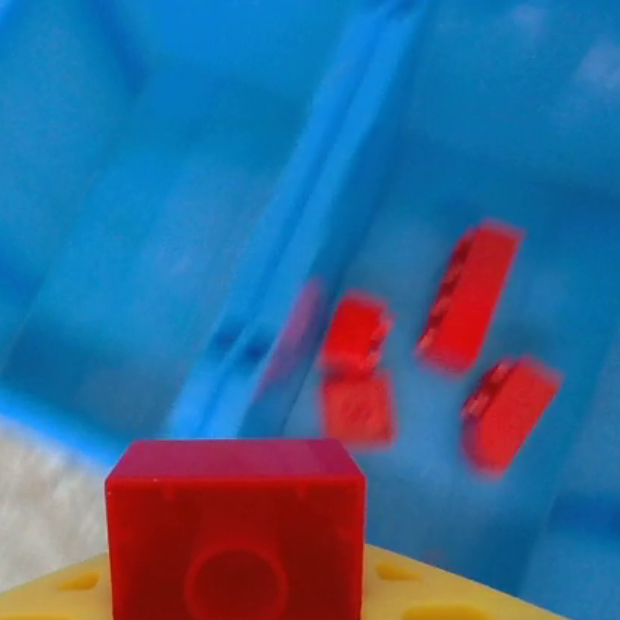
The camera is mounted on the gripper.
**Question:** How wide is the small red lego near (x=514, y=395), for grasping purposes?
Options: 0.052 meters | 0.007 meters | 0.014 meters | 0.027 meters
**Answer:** 0.027 meters

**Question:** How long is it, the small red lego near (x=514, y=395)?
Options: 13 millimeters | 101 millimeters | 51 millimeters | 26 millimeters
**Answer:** 51 millimeters

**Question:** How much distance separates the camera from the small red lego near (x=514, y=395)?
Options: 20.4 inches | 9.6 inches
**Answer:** 9.6 inches

